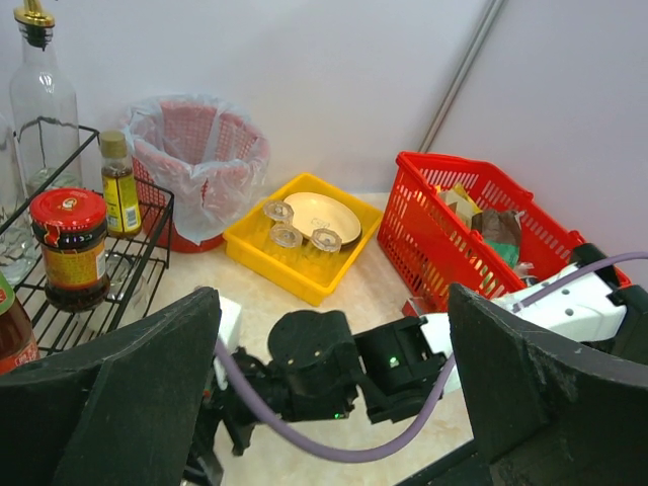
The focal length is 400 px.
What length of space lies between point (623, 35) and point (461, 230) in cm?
50.9

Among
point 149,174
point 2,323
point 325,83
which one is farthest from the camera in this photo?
point 325,83

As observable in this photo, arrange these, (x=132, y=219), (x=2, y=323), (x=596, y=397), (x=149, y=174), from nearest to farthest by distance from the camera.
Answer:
(x=596, y=397)
(x=2, y=323)
(x=132, y=219)
(x=149, y=174)

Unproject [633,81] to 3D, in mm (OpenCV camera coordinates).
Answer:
(589, -314, 758)

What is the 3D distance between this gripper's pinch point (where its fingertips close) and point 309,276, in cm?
69.4

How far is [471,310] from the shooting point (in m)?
0.12

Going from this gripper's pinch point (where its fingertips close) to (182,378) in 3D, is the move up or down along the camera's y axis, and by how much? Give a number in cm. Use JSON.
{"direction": "down", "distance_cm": 2.0}

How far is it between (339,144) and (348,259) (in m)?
0.38

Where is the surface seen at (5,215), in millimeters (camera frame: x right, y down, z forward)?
(-340, -30, 411)

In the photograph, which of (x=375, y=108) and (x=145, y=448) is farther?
(x=375, y=108)

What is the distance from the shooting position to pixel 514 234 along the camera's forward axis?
834 mm

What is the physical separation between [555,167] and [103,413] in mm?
1014

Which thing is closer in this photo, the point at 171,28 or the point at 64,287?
the point at 64,287

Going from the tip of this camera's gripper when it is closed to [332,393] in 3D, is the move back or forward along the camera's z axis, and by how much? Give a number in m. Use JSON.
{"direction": "forward", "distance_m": 0.197}

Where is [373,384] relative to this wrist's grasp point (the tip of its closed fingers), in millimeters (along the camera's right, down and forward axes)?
(38, 106, 203)

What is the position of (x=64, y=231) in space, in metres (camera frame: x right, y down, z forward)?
(-0.257, -0.012, 0.380)

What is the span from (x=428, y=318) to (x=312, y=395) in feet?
0.45

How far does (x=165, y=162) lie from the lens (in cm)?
61.2

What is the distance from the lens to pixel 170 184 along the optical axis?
0.62 metres

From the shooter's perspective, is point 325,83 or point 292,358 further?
point 325,83

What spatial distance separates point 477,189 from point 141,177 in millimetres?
810

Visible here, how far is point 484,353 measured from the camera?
0.361 ft

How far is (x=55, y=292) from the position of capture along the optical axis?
16.97 inches

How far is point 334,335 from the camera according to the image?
1.044 feet

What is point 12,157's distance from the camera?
1.297 ft

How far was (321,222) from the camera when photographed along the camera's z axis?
0.98 meters

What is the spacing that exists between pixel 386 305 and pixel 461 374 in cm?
73.1
